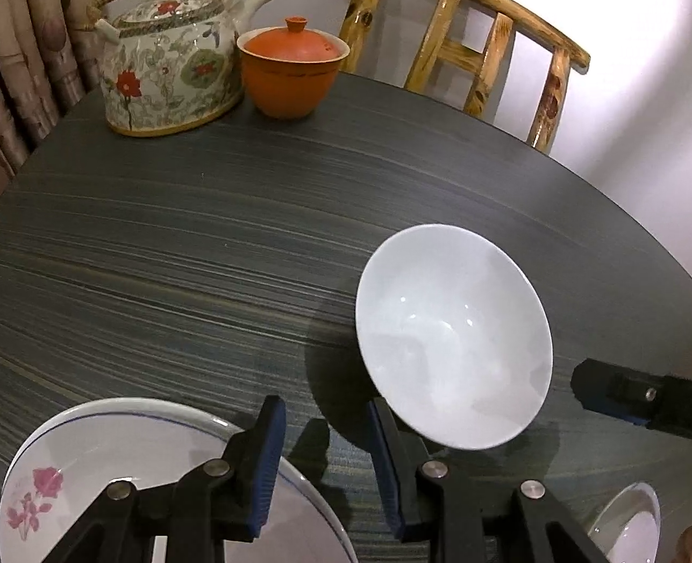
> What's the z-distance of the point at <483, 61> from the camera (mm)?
388 mm from the camera.
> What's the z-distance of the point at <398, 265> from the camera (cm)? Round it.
The point at <398, 265> sits about 16 cm away.
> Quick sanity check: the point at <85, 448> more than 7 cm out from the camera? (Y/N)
Y.
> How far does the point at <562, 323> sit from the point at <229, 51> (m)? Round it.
I get 0.34 m.
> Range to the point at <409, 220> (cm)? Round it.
I'd estimate 23 cm.
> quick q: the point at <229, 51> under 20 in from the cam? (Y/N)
Y.
